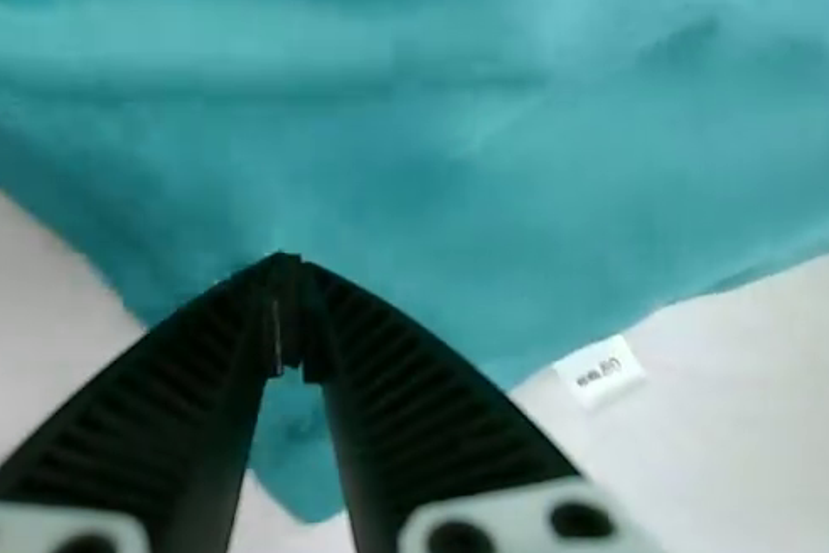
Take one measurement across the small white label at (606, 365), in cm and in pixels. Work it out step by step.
Actual span ≈ 1.6 cm
Edge pixels: (568, 389), (631, 350)
Span in pixels = √((631 − 568)² + (389 − 350)²) = 74 px
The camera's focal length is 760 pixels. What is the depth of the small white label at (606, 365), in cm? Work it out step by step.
Depth = focal length × actual span ÷ span in pixels = 760 × 1.6 ÷ 74 = 16.4 cm
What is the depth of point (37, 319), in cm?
15.9
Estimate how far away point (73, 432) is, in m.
0.087
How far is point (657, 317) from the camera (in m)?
0.161
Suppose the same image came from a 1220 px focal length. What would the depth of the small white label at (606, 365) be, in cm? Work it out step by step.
Depth = focal length × actual span ÷ span in pixels = 1220 × 1.6 ÷ 74 = 26.4 cm
